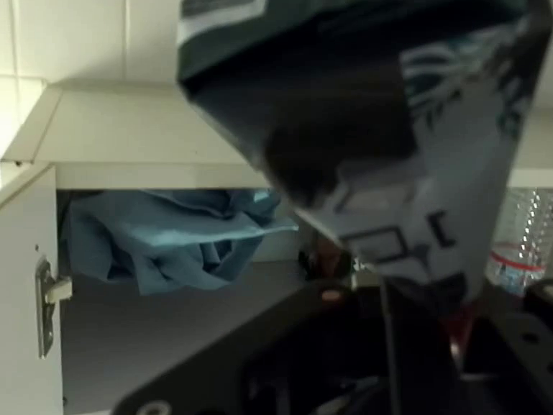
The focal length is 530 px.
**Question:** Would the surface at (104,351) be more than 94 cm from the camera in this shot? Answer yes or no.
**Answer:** no

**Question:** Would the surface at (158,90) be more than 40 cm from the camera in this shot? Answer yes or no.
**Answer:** yes

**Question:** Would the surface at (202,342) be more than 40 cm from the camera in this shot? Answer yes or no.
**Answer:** yes

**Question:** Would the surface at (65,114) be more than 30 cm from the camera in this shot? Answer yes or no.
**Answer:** yes

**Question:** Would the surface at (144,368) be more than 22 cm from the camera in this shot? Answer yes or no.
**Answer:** yes

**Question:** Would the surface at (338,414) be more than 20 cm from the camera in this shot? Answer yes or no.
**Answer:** no

